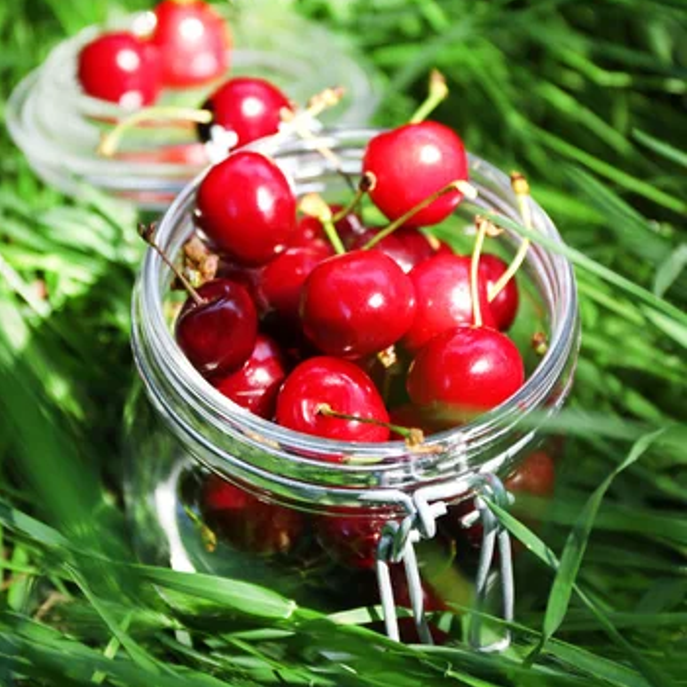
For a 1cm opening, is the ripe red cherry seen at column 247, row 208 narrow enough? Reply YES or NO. NO.
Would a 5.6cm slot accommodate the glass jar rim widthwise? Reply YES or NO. NO.
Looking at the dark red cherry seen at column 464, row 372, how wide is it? 2.6cm.
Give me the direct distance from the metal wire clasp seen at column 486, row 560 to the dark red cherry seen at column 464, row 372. 4.1cm.
